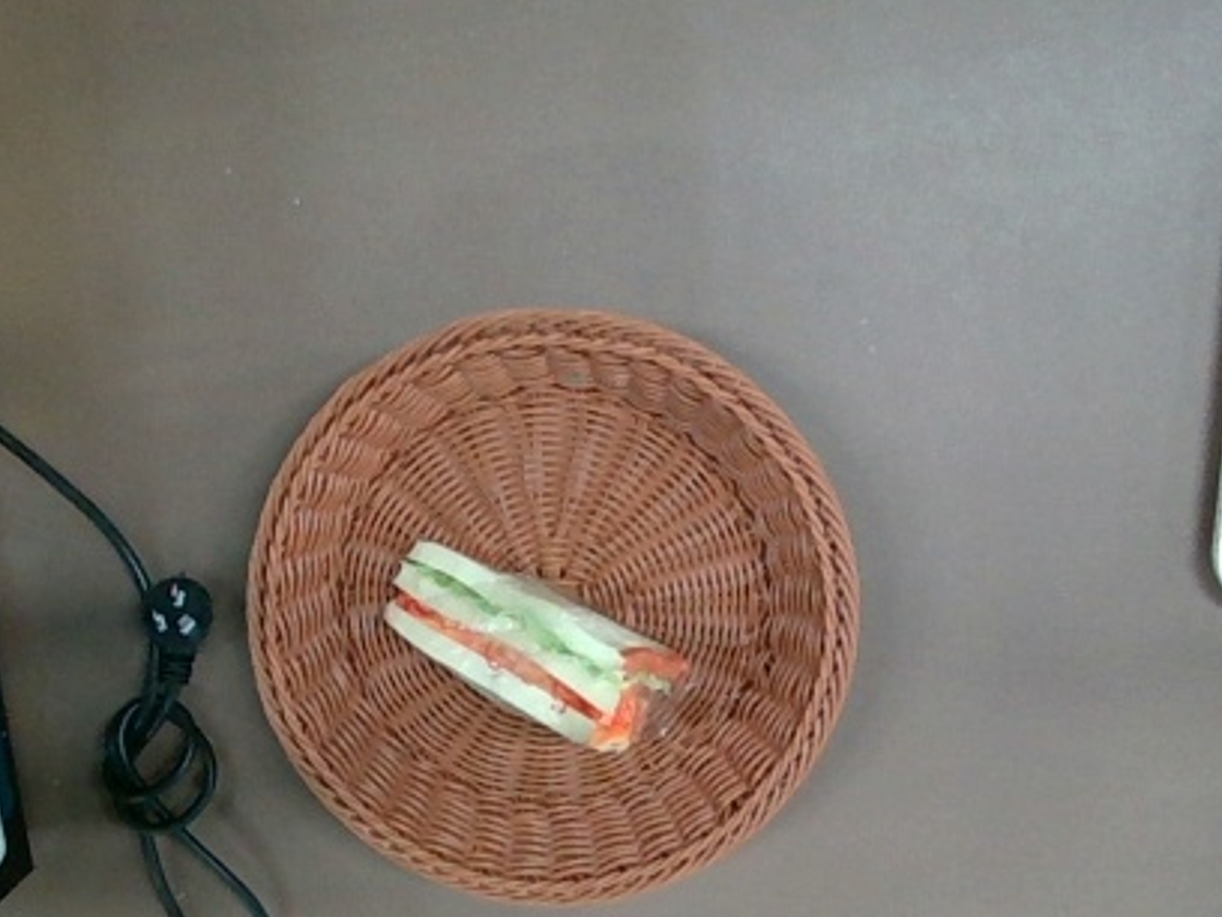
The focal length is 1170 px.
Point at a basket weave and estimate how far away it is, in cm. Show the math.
Pixel: (591, 454)
Endpoints: (250, 608), (858, 608)
Span in the image = 858 - 250 = 608 px
Real span ≈ 28.9 cm
Depth = focal length * real span / span in the image = 1170 * 28.9 / 608 = 55.6 cm
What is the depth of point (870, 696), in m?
0.62
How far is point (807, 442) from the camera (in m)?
0.59
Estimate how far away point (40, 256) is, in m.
0.57
